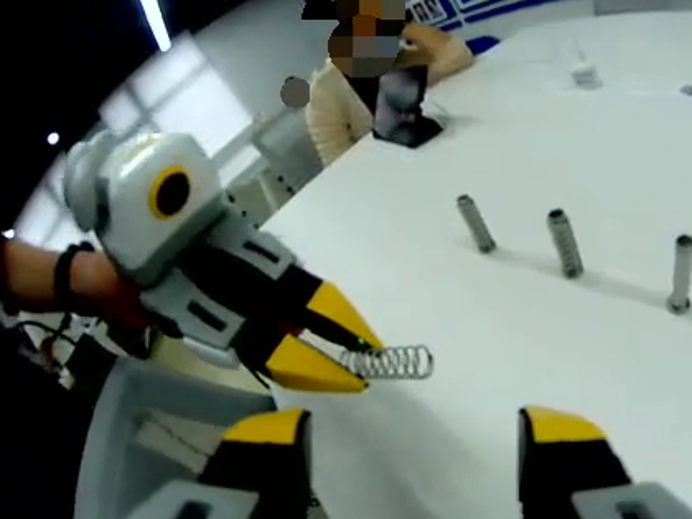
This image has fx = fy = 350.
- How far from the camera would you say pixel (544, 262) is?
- approximately 23.8 centimetres
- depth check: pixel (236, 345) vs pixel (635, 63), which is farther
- pixel (635, 63)
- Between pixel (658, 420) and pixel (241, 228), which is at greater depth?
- pixel (241, 228)
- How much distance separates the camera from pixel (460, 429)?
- approximately 19.2 centimetres
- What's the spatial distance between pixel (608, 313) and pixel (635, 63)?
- approximately 49.3 centimetres
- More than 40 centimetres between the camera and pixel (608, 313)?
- no
